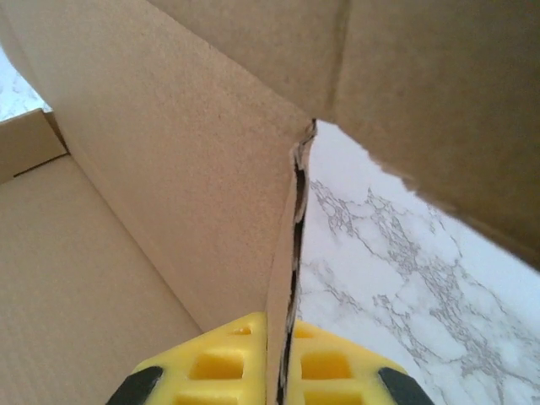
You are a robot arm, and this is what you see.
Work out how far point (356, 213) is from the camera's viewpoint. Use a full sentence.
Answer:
Point (356, 213) has a depth from the camera of 290 mm.
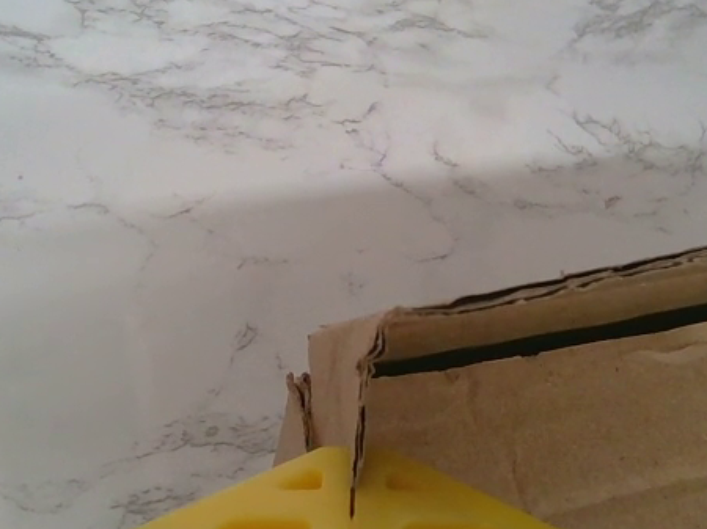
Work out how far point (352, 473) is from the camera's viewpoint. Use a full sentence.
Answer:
Point (352, 473) has a depth from the camera of 78 mm.
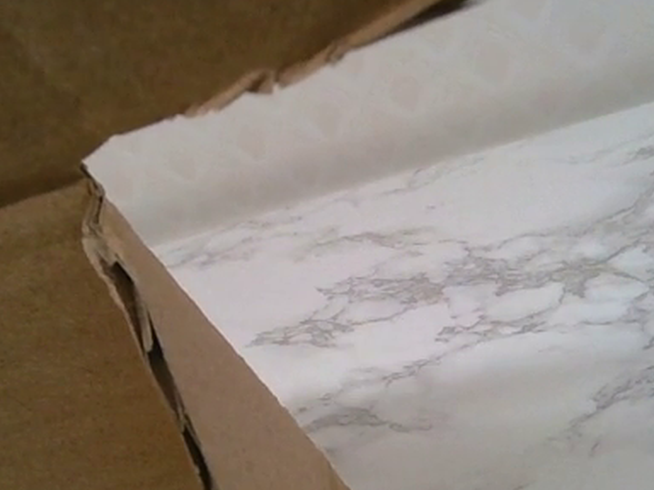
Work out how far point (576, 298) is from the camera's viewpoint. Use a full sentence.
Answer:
Point (576, 298) has a depth from the camera of 325 mm.
